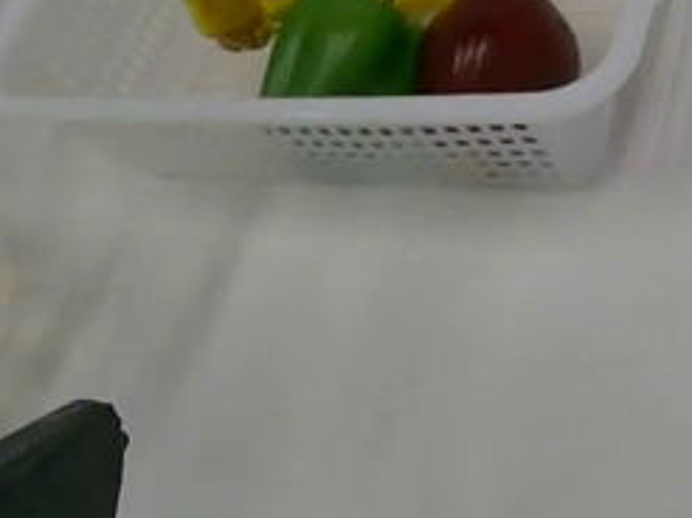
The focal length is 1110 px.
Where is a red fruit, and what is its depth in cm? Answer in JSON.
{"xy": [499, 40], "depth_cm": 50.1}
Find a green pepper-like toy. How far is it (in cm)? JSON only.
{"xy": [347, 40], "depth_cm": 53.2}
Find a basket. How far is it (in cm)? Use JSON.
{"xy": [97, 49], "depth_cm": 61.2}
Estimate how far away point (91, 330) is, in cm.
57.6
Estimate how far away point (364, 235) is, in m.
0.557
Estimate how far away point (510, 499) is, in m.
0.457
